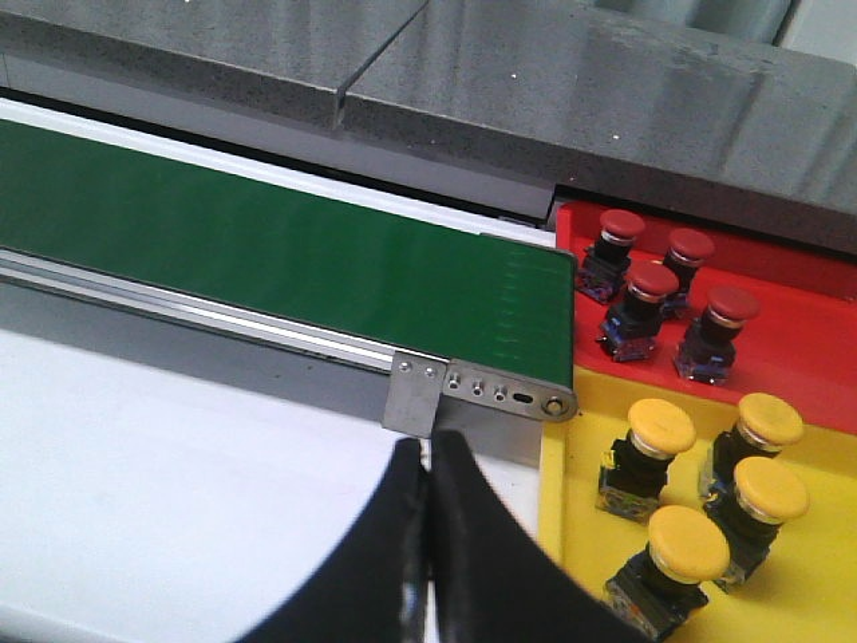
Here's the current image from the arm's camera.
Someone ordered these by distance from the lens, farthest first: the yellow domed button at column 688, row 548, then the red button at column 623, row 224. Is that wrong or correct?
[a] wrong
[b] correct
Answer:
[a] wrong
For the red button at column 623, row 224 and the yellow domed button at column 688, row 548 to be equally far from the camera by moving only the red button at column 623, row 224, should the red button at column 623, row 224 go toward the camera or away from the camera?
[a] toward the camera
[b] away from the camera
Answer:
[a] toward the camera
